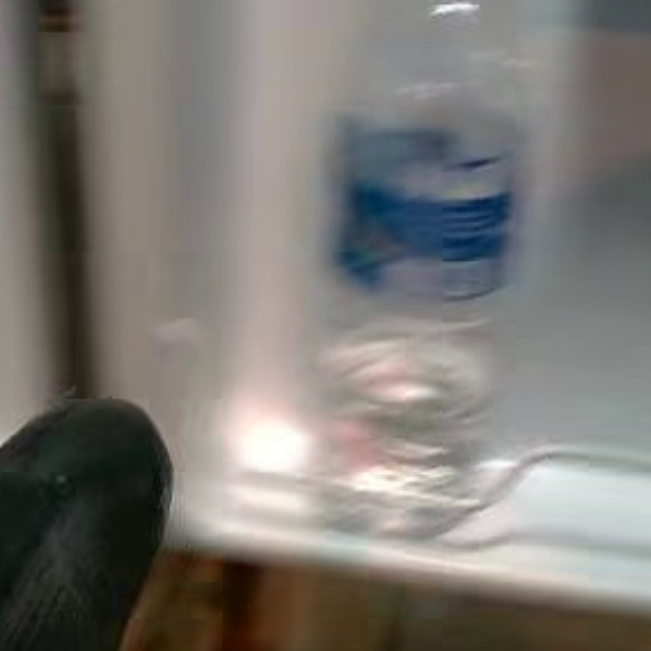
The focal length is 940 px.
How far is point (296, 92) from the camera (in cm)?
31.2
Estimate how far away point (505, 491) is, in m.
0.37
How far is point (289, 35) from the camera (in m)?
0.30
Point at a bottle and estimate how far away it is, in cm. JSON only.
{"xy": [427, 154], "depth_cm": 30.6}
